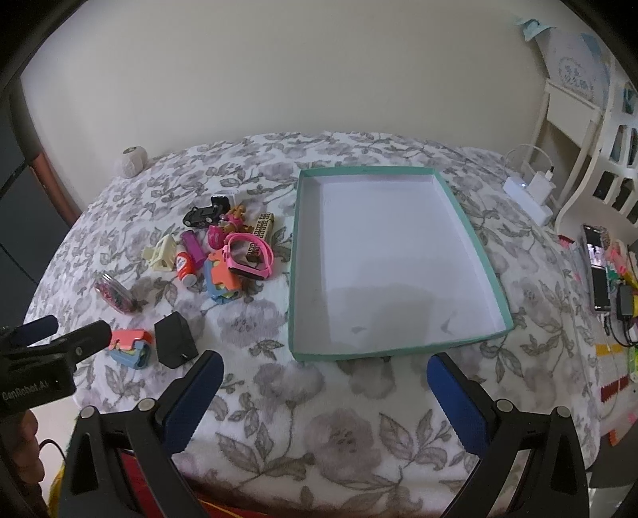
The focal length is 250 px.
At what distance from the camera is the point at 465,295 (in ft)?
0.837

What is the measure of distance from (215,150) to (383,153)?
0.423m

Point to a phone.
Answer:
(596, 267)

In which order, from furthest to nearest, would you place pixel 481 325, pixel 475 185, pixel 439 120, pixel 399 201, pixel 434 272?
1. pixel 439 120
2. pixel 475 185
3. pixel 399 201
4. pixel 434 272
5. pixel 481 325

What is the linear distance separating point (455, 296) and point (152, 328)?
38.1 cm

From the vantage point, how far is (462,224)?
0.297 m

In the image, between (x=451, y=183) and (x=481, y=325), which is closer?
(x=481, y=325)

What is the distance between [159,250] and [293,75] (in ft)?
1.612

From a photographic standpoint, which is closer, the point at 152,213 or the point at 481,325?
the point at 481,325

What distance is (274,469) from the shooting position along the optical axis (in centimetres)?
17.1

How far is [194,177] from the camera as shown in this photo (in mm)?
460

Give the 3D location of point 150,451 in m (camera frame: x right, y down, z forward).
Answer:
(-0.047, 0.047, 0.042)

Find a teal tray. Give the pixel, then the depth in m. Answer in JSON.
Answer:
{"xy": [499, 295], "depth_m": 0.228}

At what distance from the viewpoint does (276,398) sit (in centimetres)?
21.3

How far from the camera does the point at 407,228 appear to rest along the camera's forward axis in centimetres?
31.9

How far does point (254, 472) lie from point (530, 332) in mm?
345

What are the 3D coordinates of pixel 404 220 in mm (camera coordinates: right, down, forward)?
(114, -85, 327)

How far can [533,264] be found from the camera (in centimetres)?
27.4

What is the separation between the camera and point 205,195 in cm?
41.1

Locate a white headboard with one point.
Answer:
(603, 162)
